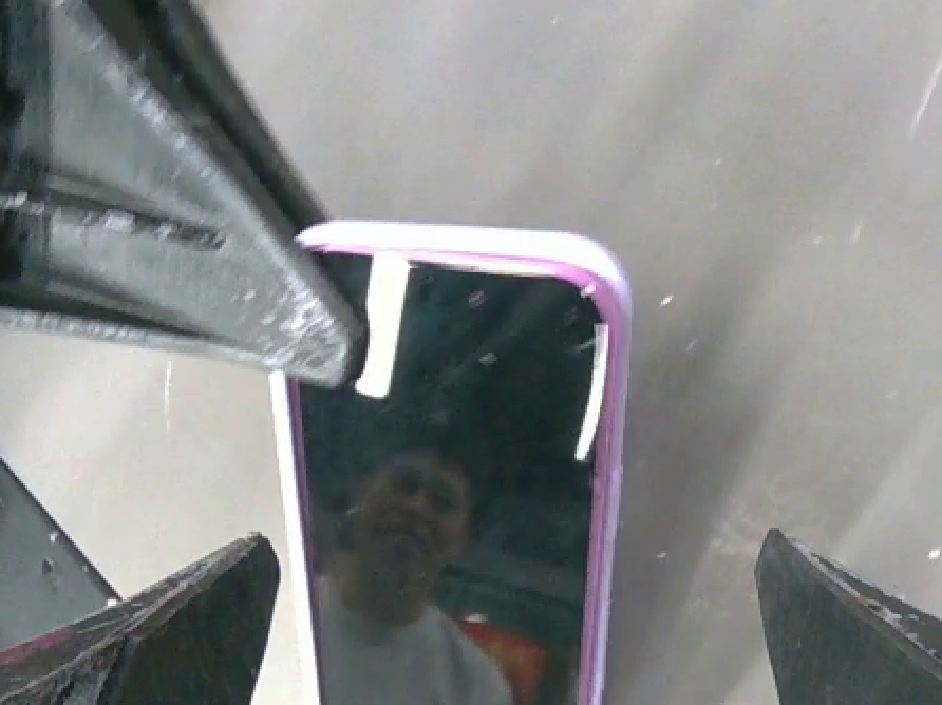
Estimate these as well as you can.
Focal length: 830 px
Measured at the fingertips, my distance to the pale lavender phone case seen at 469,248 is 2in.
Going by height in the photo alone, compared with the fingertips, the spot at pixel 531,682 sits lower.
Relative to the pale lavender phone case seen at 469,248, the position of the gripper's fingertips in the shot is lower.
